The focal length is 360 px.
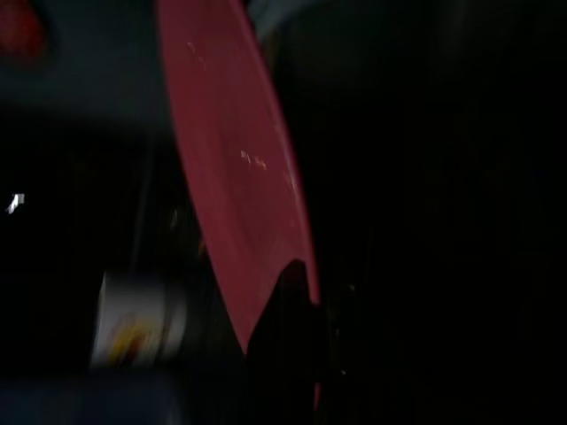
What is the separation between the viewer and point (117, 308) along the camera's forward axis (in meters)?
0.333

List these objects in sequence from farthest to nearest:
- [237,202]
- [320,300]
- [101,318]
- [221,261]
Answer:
[101,318]
[221,261]
[237,202]
[320,300]

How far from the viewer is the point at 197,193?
0.237m

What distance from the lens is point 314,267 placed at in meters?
0.080

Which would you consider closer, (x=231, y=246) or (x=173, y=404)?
(x=231, y=246)

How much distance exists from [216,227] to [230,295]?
4.4 centimetres

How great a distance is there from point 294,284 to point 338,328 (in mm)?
15

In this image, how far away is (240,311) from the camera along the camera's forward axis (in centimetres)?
21.6

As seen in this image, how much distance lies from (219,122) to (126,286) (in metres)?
0.244

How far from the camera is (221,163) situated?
19.0cm

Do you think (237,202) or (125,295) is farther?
(125,295)

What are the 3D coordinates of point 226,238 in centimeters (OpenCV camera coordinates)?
(-3.5, 1.6, 21.6)

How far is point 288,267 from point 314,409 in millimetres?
32

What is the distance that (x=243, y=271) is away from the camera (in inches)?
7.96

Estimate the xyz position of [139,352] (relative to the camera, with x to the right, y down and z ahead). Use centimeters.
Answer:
(-13.9, 13.6, 34.6)

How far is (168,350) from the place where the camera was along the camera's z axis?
0.360 meters

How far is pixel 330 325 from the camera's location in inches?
2.95

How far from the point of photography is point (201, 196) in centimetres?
23.3

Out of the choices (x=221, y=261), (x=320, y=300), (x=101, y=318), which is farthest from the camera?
(x=101, y=318)

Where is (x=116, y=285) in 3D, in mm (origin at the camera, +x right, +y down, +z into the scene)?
(-161, 72, 346)

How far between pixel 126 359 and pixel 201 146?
9.75 inches

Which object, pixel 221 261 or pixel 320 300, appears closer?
pixel 320 300

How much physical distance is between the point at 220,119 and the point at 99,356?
280 mm
